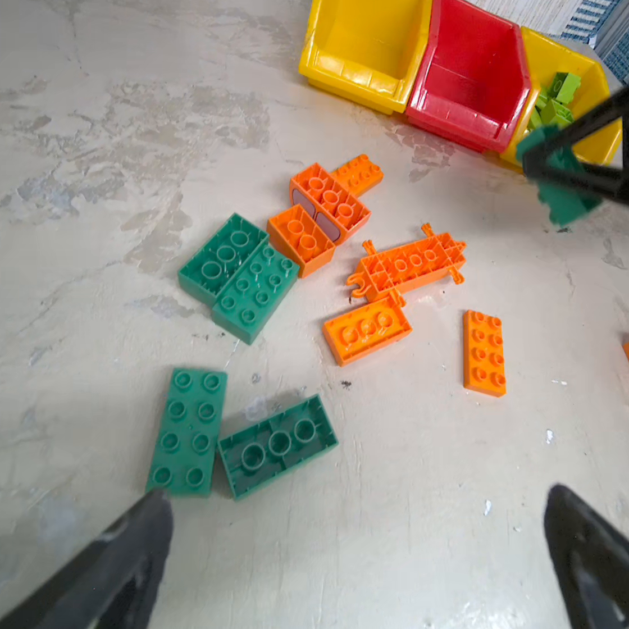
If a cover slid in from the right edge of the image, would the small orange brick at (485, 360) be hidden before or after the dark green lego at (264, 451)? Before
Two claims: the dark green lego at (264, 451) is to the left of the small orange brick at (485, 360), or the dark green lego at (264, 451) is to the right of the small orange brick at (485, 360), from the camera's view. Which direction appears in the false claim: left or right? Right
